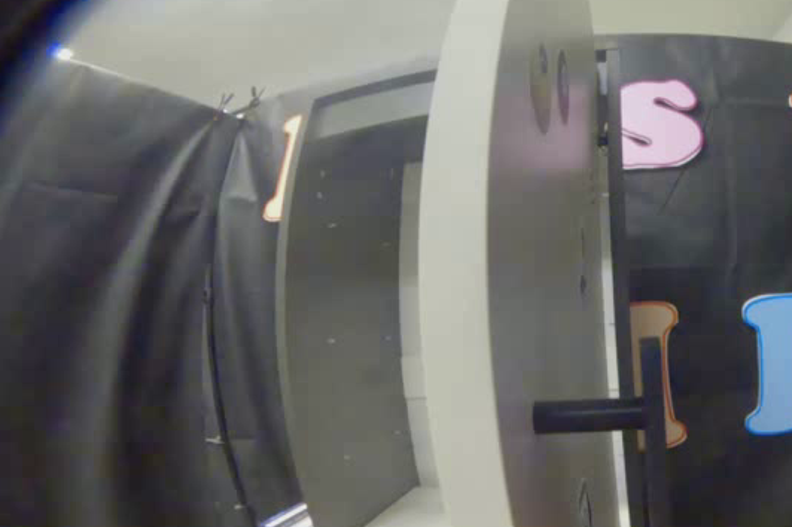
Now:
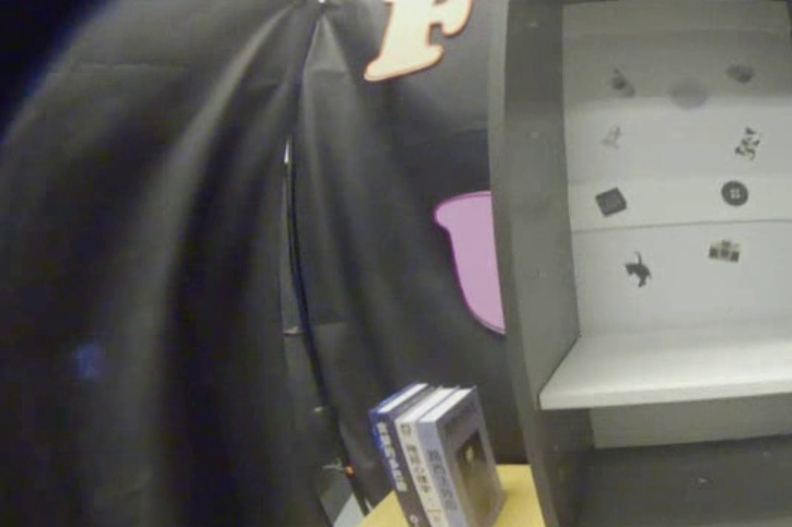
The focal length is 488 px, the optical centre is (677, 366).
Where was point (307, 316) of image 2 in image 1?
[225, 429]
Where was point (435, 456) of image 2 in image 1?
out of view
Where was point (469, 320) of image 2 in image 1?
hidden
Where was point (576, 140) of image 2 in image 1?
[407, 313]
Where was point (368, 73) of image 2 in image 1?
[266, 211]
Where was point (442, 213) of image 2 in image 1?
hidden
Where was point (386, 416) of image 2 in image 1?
out of view
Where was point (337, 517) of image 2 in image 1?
out of view
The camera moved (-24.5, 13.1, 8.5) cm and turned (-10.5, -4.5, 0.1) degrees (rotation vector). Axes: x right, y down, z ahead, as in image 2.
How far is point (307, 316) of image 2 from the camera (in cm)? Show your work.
In image 1: (225, 429)
Lens distortion: too large to triangulate
Estimated depth: about 77.0 cm
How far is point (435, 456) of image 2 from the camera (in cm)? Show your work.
In image 1: out of view, so can't triangulate
Estimated depth: about 61.5 cm
